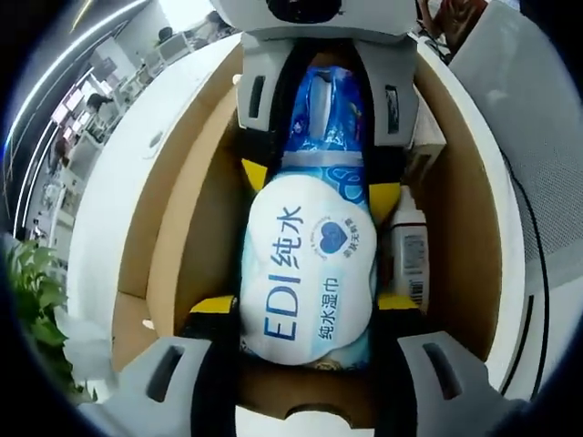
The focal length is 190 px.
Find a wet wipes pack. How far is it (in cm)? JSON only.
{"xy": [308, 282], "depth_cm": 9.5}
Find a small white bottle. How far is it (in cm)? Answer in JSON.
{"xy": [410, 248], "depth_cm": 11.6}
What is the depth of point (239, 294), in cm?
11.2
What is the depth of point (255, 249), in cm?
10.7
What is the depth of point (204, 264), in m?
0.095
